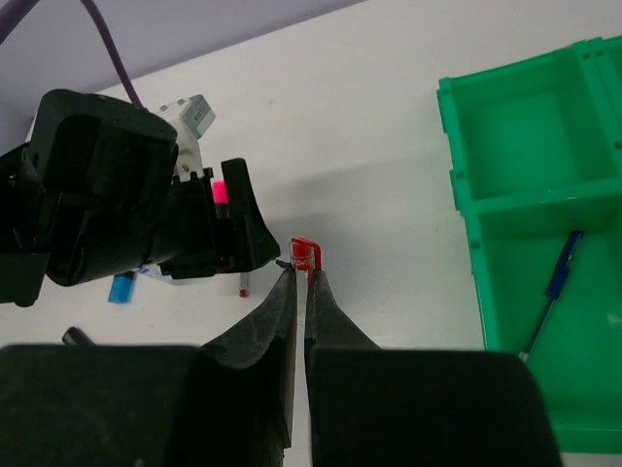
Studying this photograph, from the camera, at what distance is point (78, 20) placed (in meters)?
0.606

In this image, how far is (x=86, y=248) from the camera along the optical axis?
0.227m

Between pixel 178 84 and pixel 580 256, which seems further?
pixel 178 84

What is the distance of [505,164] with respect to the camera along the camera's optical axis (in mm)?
380

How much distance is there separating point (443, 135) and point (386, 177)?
0.078 meters

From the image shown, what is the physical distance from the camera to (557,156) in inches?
14.30

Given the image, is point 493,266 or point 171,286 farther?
point 171,286

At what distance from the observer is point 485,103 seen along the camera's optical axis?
1.329ft

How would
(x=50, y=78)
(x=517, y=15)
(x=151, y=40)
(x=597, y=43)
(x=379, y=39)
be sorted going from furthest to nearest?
(x=50, y=78)
(x=151, y=40)
(x=379, y=39)
(x=517, y=15)
(x=597, y=43)

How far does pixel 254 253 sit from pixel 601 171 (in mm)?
291

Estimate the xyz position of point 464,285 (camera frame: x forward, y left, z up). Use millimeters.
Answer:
(354, -135, -51)

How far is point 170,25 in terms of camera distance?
24.05 inches

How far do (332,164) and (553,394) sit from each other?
314 mm

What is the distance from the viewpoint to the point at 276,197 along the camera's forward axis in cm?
47.5

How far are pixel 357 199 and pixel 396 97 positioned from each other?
0.465ft

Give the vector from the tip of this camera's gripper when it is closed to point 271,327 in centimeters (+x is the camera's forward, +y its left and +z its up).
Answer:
(-5.9, 0.5, -0.4)

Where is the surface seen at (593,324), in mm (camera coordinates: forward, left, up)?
(301, -219, -75)

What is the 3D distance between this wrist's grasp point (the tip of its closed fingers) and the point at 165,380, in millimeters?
117

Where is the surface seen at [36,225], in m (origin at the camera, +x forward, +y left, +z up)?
(0.207, 0.155, 0.003)

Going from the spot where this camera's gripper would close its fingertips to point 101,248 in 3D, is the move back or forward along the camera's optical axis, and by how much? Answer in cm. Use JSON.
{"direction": "forward", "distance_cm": 8.6}

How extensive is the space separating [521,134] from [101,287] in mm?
560

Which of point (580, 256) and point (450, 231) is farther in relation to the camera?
point (450, 231)

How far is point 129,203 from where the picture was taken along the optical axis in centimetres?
23.4

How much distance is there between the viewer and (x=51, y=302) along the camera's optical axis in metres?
0.557

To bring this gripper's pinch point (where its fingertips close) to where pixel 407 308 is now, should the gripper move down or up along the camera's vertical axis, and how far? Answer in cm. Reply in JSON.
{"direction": "down", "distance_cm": 5.6}

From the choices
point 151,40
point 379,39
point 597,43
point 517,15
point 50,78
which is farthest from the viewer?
point 50,78

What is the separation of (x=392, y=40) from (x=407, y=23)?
0.032 metres
